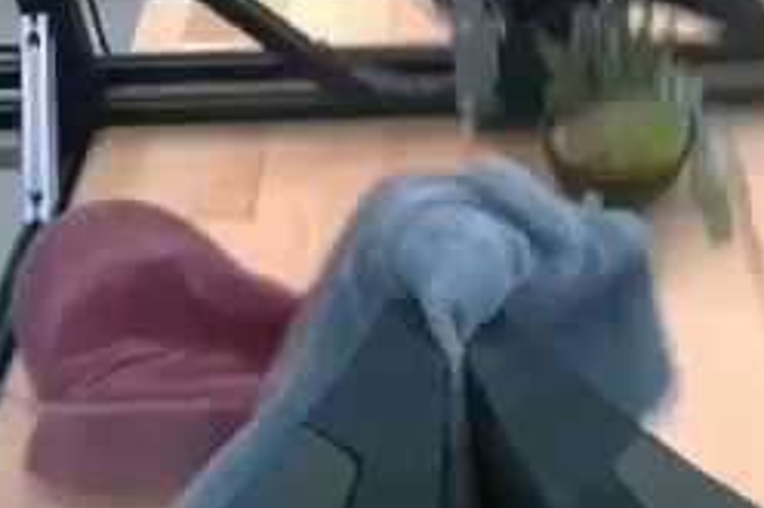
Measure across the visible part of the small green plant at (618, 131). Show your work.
Physical span: about 10.7 cm
Edges: (552, 148), (705, 110)
Apparent span = sqrt((705 - 552)^2 + (148 - 110)^2) = 158 px
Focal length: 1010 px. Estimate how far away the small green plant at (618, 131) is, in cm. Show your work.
Depth = focal length * physical span / apparent span = 1010 * 10.7 / 158 = 68.4 cm
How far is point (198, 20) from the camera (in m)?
0.918
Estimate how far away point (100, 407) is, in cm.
52.0
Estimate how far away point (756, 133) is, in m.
0.754
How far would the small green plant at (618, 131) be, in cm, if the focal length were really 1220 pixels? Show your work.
Depth = focal length * physical span / apparent span = 1220 * 10.7 / 158 = 82.6 cm
